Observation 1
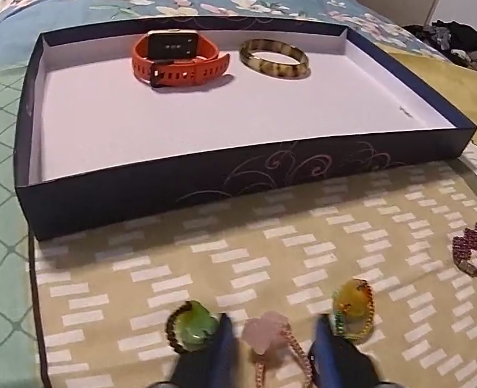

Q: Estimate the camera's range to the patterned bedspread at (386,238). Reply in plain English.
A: Depth: 0.173 m.
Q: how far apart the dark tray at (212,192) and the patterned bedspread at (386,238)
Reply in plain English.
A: Roughly 0.092 m.
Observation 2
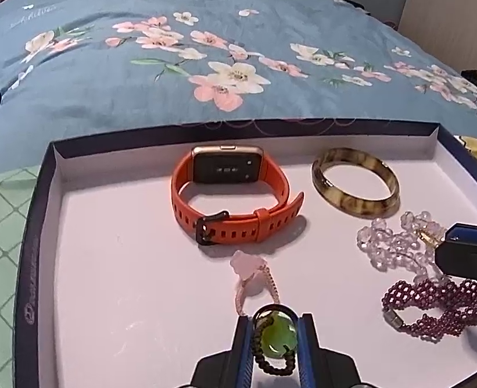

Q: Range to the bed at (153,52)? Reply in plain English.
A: 0.504 m or so.
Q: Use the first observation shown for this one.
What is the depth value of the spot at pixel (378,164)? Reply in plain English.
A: Looks like 0.208 m.
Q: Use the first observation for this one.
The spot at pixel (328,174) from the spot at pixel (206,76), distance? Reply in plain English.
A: Just about 0.116 m.
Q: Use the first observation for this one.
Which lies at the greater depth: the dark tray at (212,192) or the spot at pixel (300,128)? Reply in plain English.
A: The spot at pixel (300,128) is further.
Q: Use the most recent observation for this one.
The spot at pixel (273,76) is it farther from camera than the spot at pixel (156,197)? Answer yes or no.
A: yes
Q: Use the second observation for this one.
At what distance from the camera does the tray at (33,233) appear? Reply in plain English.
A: Depth: 0.150 m.
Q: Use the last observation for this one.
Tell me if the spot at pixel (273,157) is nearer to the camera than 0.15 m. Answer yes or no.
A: no
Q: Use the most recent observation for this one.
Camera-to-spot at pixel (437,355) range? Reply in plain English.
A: It's roughly 0.143 m from the lens.
